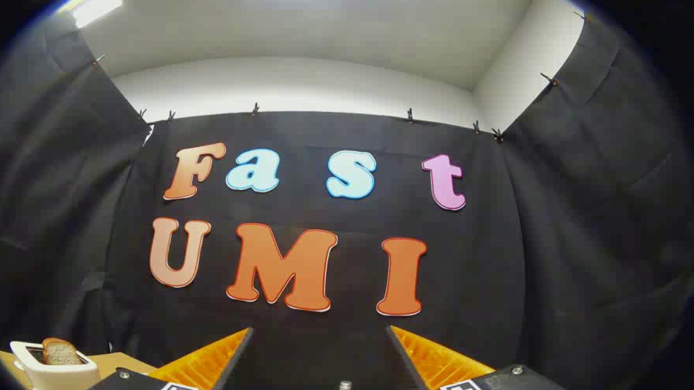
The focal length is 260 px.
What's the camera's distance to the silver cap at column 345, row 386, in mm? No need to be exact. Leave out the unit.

414

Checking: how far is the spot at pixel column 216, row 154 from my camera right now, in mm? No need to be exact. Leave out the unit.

1128

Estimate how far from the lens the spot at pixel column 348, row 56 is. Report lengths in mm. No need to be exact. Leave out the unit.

2329

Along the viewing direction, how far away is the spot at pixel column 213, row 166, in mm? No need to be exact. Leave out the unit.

1086

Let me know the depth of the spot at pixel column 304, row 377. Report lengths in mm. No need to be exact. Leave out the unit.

617

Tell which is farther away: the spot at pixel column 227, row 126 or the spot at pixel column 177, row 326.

spot at pixel column 227, row 126

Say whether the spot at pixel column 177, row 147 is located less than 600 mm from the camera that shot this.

nope

